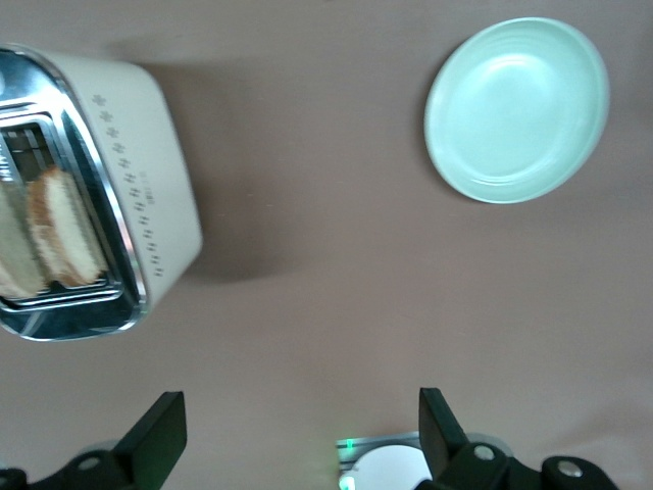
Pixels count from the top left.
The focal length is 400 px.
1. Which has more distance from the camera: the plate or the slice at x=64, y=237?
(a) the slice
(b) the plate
(b)
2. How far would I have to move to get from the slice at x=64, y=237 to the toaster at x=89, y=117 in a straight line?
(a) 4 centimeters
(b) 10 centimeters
(b)
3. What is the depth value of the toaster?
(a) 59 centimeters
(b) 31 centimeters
(b)
